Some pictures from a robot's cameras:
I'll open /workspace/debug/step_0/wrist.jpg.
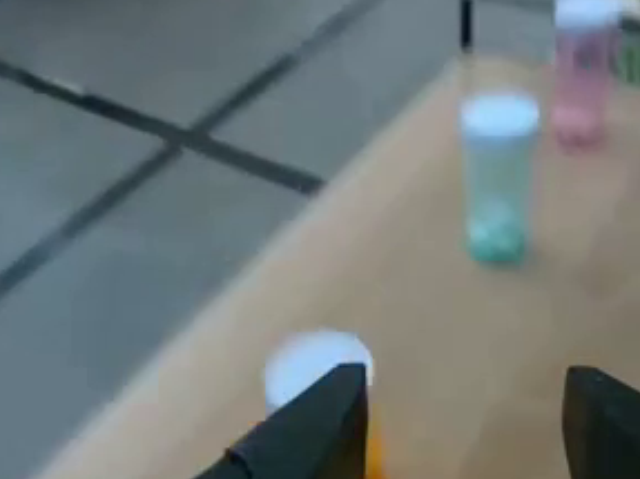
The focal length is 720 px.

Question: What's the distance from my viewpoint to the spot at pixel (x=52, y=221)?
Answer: 1.96m.

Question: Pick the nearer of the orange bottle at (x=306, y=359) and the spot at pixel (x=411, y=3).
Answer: The orange bottle at (x=306, y=359).

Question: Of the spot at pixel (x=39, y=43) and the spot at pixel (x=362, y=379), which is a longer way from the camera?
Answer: The spot at pixel (x=39, y=43).

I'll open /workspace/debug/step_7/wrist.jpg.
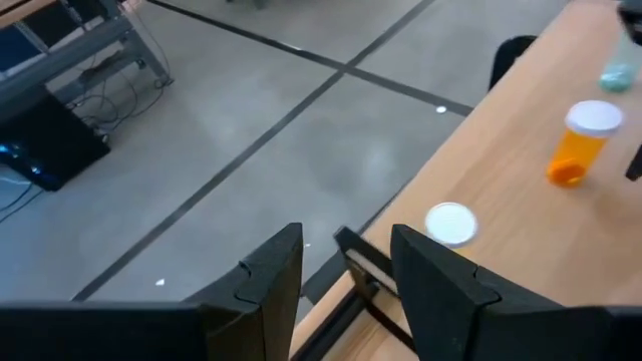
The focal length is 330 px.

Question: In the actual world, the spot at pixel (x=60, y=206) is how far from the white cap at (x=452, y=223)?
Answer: 2.55m.

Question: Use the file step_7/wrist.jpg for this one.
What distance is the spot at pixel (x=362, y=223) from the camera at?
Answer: 1.42m.

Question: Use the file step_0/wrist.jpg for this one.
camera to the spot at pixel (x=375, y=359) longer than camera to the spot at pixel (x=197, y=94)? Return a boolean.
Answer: False

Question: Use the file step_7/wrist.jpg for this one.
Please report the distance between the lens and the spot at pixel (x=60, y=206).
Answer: 2.04m.

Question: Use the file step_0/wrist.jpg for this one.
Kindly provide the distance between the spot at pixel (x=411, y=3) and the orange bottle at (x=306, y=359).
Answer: 2.55m.

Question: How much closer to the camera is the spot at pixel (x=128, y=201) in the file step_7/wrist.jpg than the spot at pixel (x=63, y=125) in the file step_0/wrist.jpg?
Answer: 0.38m.

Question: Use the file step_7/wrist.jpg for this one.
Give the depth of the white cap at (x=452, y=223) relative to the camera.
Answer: 0.19m.

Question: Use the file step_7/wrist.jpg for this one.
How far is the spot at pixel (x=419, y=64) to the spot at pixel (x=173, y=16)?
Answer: 2.85m.

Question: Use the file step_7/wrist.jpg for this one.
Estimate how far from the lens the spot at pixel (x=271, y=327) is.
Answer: 0.06m.

